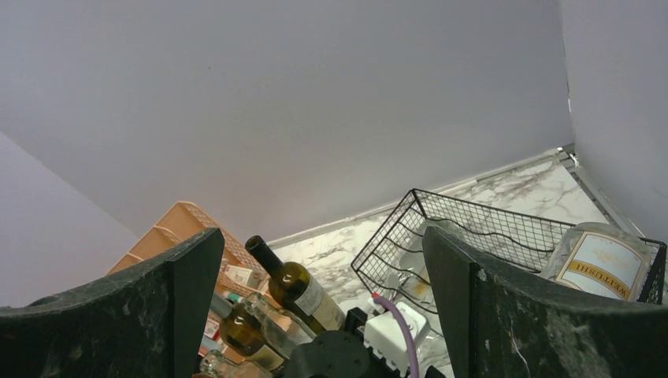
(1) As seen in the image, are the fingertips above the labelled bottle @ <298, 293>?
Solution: Yes.
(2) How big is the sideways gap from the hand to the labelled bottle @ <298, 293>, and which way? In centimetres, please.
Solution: Left 5.6 centimetres.
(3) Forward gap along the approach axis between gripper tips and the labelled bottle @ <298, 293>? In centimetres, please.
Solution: 14.9 centimetres.
